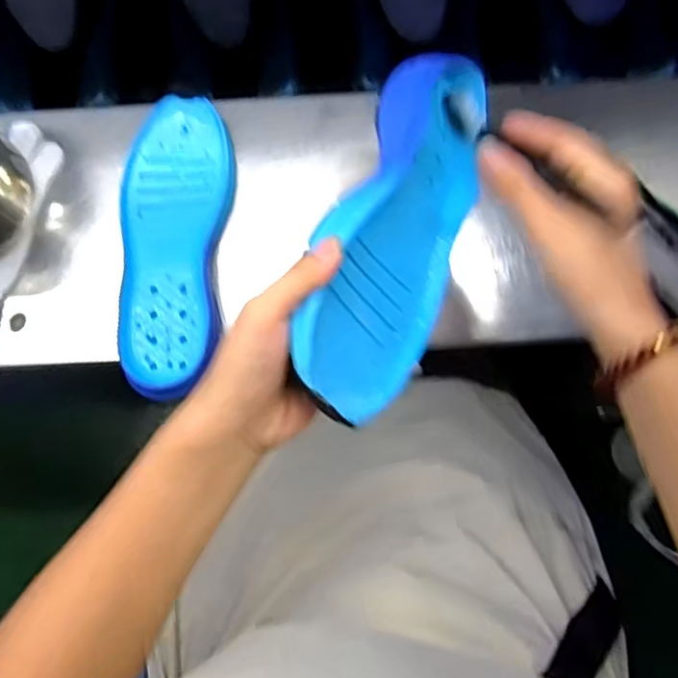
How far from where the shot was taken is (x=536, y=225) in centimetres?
33.3

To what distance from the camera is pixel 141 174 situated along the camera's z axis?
531 mm

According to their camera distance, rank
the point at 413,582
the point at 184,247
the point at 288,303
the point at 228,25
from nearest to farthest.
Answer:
the point at 288,303, the point at 413,582, the point at 184,247, the point at 228,25

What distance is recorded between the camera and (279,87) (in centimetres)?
61.1

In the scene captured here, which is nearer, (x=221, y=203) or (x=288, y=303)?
(x=288, y=303)

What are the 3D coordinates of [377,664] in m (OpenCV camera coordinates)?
(0.016, 0.143, 0.307)

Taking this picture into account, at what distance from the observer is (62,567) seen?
1.028 ft

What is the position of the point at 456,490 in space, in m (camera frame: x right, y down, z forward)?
(0.081, 0.103, 0.467)

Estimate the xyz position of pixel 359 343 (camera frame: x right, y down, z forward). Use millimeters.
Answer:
(10, 1, 347)

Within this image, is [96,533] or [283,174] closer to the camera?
[96,533]

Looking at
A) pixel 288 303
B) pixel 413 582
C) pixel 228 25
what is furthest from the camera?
pixel 228 25

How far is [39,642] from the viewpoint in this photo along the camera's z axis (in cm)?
30.2

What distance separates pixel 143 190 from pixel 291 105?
0.525ft

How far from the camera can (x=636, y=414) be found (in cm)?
34.5

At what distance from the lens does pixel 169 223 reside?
0.527 metres

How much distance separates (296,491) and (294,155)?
0.951ft

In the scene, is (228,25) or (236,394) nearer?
(236,394)

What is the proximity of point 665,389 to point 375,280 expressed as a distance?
0.510ft

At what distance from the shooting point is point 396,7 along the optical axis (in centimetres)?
59.3

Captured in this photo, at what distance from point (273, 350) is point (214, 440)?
0.168 ft

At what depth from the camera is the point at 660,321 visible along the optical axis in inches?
12.25

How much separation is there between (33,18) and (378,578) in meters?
0.606

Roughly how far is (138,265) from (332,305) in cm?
25.6
